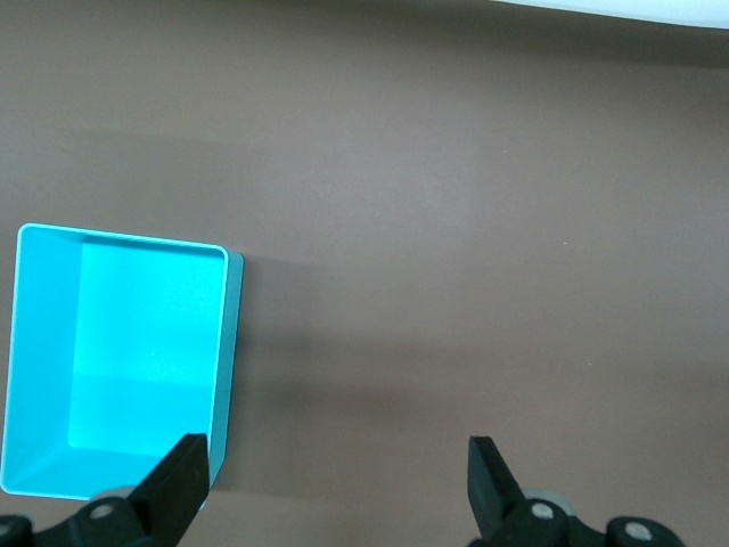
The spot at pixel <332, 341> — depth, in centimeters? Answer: 61.5 centimeters
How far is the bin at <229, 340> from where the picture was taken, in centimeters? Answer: 57.1 centimeters
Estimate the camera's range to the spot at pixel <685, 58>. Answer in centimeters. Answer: 59.5 centimeters
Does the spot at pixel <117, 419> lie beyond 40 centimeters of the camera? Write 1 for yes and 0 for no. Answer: 1
